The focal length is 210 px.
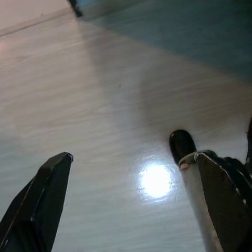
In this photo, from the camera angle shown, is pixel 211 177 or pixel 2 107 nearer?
pixel 211 177

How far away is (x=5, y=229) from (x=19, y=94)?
66.6 cm

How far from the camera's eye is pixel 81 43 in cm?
63.4

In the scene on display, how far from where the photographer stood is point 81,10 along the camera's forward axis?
0.600 m

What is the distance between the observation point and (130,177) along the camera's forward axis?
0.654 m

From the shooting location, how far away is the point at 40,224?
7.0 centimetres

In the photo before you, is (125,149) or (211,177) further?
(125,149)

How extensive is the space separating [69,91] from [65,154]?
1.854ft

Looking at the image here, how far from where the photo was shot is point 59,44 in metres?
0.635

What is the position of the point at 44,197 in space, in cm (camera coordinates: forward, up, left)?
(7.3, -2.5, 2.8)

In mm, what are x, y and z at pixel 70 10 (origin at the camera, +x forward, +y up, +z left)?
(626, 344, 165)

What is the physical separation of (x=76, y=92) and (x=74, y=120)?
82 mm

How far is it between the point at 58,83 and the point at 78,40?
0.145 m

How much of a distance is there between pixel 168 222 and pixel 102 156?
29.0 centimetres

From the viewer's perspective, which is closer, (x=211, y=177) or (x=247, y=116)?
(x=211, y=177)

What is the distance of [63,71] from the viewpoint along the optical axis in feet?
2.089

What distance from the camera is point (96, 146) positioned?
646mm

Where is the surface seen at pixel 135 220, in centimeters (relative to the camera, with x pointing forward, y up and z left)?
(66.5, -29.5, -3.0)

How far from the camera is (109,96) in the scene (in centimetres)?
63.6

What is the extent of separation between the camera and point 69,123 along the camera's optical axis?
643mm

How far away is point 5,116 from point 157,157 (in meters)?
0.487
